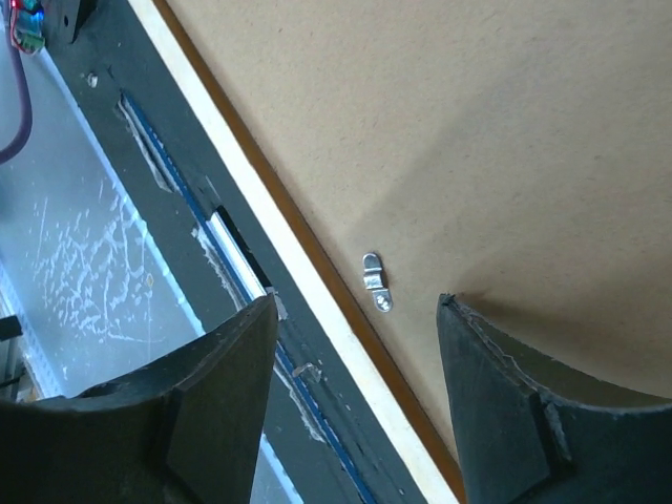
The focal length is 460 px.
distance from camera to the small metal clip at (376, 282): 169 mm
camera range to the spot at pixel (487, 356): 90 mm
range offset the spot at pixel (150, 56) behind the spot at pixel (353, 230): 82 mm
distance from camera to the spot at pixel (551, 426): 59 mm
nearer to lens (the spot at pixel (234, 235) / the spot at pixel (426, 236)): the spot at pixel (426, 236)
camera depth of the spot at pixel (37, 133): 391 mm
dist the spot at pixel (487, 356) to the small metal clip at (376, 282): 81 mm
